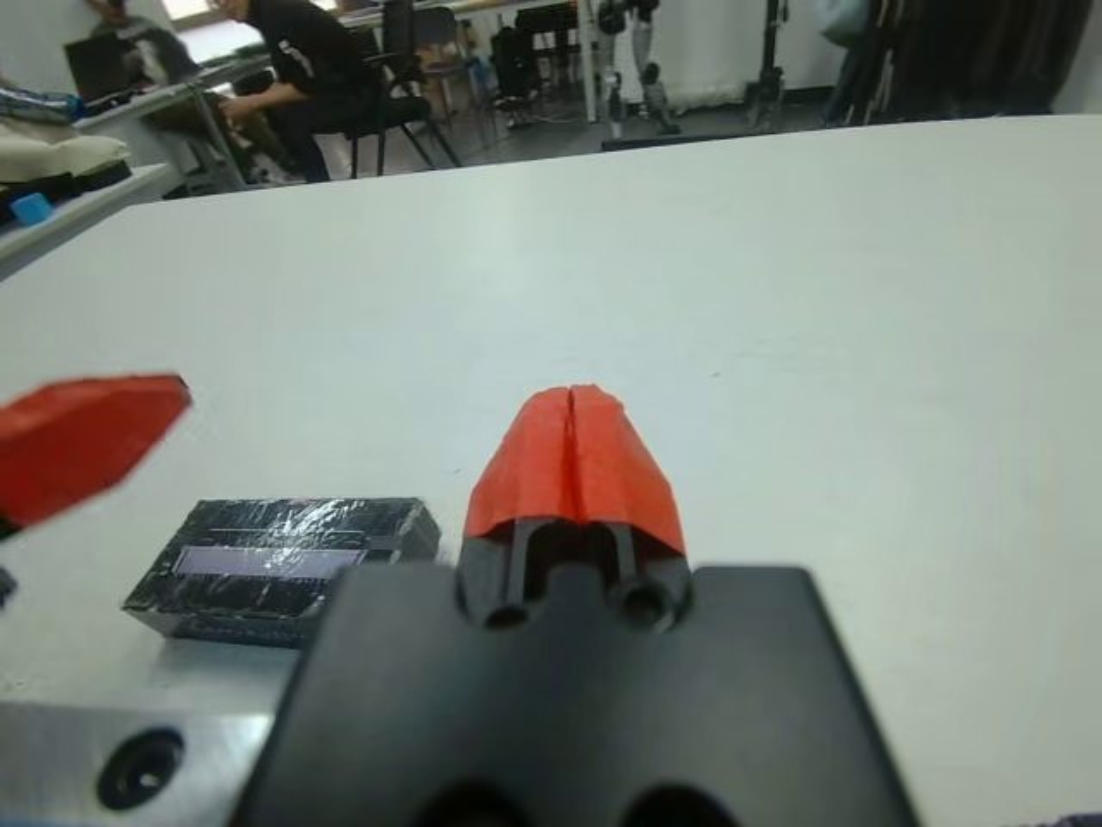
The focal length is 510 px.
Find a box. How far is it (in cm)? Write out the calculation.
Location: (247, 569)
Edges: (280, 500), (282, 644)
Apparent size = sqrt((282 - 280)^2 + (644 - 500)^2) = 144 px
Real size ≈ 6.1 cm
Distance = focal length * real size / apparent size = 510 * 6.1 / 144 = 21.6 cm
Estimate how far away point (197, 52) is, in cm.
284.5
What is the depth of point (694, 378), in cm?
28.2
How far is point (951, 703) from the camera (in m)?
0.15
